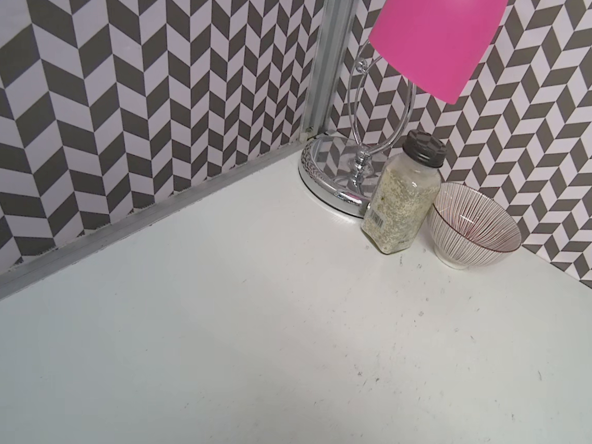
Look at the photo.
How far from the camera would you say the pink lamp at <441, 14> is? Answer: Around 0.23 meters.
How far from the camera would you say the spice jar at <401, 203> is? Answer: Around 0.34 meters.
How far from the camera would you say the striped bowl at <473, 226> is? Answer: Around 0.40 meters.
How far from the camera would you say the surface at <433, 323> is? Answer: Around 0.31 meters.
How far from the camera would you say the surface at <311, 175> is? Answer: Around 0.43 meters.
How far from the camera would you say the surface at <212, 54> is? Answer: Around 0.41 meters.
